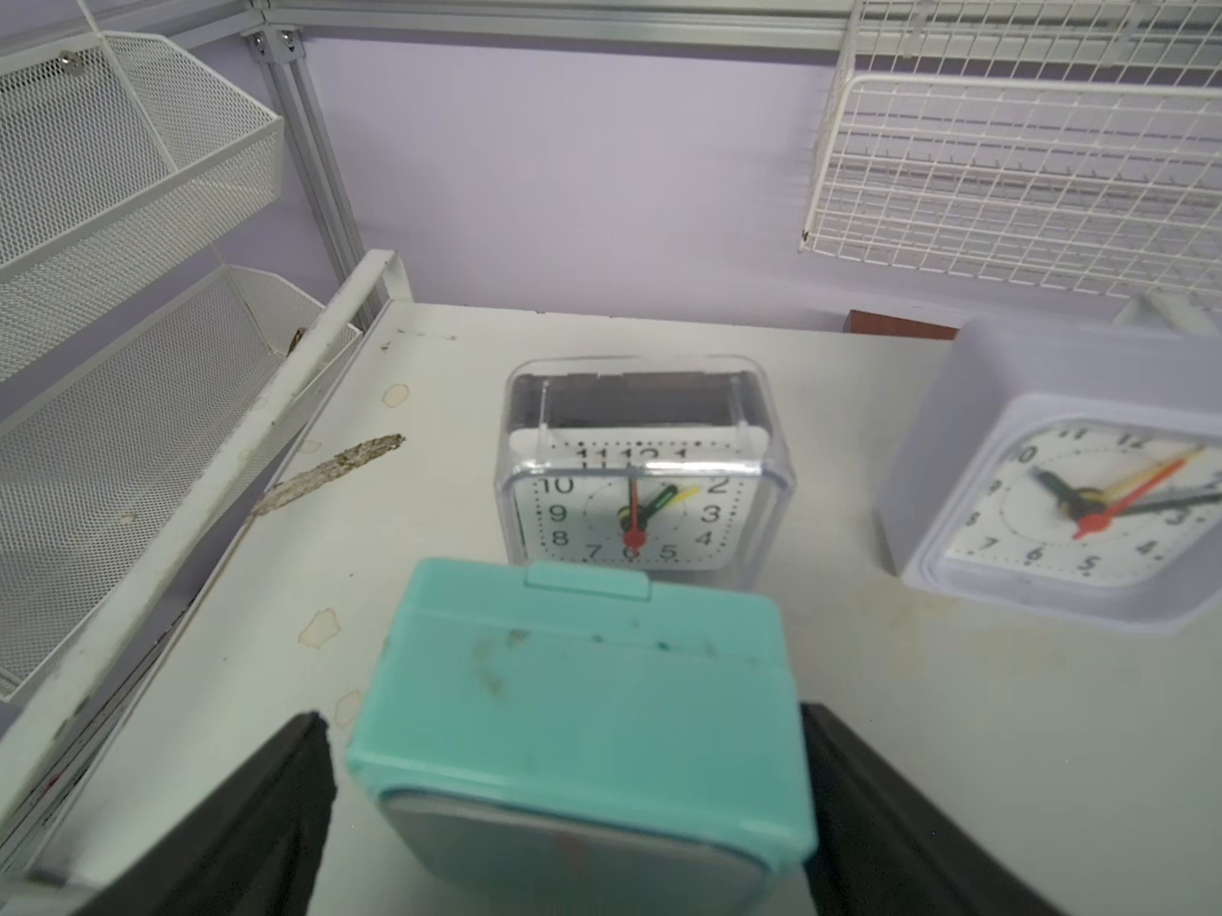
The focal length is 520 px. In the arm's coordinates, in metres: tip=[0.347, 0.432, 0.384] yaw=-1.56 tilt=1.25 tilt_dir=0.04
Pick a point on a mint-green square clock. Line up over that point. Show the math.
Mint-green square clock: pixel (585, 709)
Spot straight below the gripper: (558, 736)
Offset right in the image ≈ 0.006 m
Offset up in the image ≈ -0.007 m (measured in the arm's xy plane; from this camera angle, the point appears above the landing spot)
Image right, in the arm's axes = (cos(yaw), sin(yaw)) = (cos(-1.56), sin(-1.56)) = (0.011, -1.000)
Image up, in the arm's axes = (-sin(yaw), cos(yaw)) = (1.000, 0.011)
Move = offset right × image right + offset up × image up = 0.006 × (0.011, -1.000) + (-0.007) × (1.000, 0.011) = (-0.007, -0.006) m
Goal = tip + move = (0.347, 0.432) + (-0.007, -0.006) = (0.340, 0.426) m
Length of the move = √((-0.007)² + (-0.006)²) = 0.009 m
Lined up before the move (within 0.02 m)? 0.009 < 0.02, so yes
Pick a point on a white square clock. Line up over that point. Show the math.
White square clock: pixel (1101, 500)
Spot straight below the gripper: (558, 736)
Offset right in the image ≈ 0.118 m
Offset up in the image ≈ 0.041 m
Image right, in the arm's axes = (cos(yaw), sin(yaw)) = (cos(-1.56), sin(-1.56)) = (0.011, -1.000)
Image up, in the arm's axes = (-sin(yaw), cos(yaw)) = (1.000, 0.011)
Move = offset right × image right + offset up × image up = 0.118 × (0.011, -1.000) + 0.041 × (1.000, 0.011) = (0.042, -0.118) m
Goal = tip + move = (0.347, 0.432) + (0.042, -0.118) = (0.389, 0.314) m
Length of the move = √(0.042² + (-0.118)²) = 0.125 m
Lined up before the move (within 0.02 m)? 0.125 ≥ 0.02, so no
